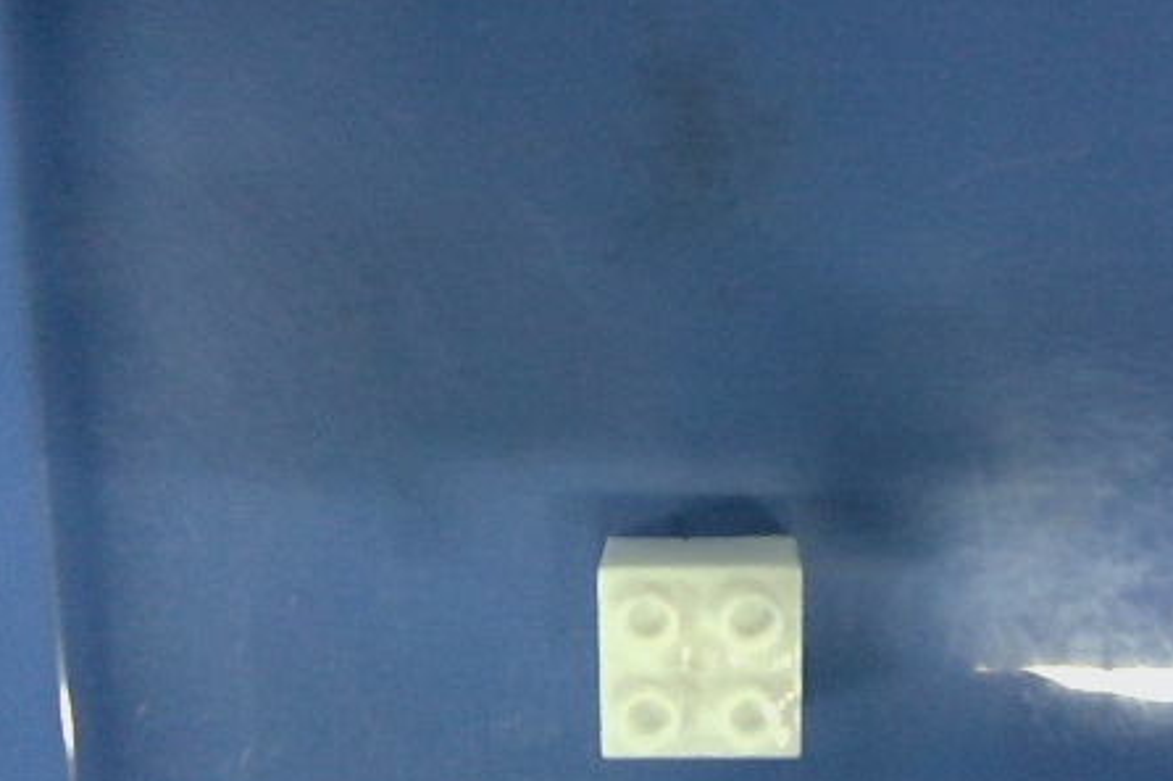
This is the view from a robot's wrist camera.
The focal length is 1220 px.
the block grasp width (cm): 3.1
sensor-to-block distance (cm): 19.1
